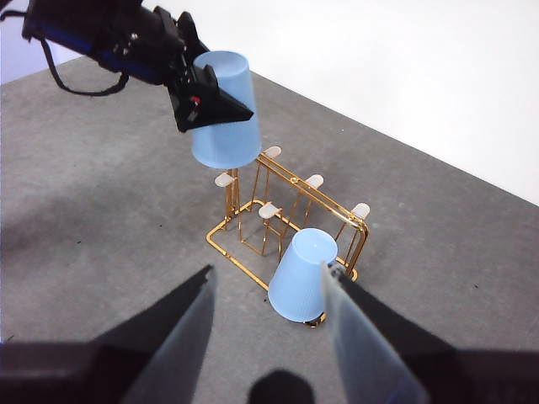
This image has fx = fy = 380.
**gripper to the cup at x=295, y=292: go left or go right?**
The cup at x=295, y=292? right.

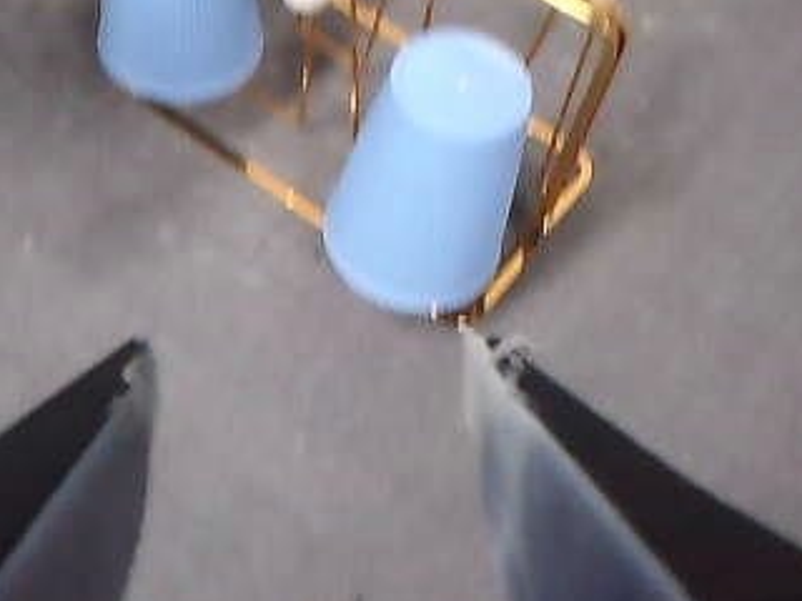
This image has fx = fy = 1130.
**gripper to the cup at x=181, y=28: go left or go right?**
The cup at x=181, y=28? left.

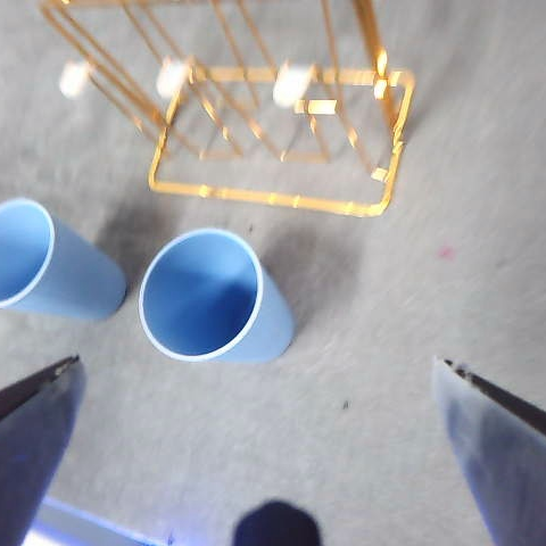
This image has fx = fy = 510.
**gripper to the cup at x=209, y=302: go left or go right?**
The cup at x=209, y=302? left.

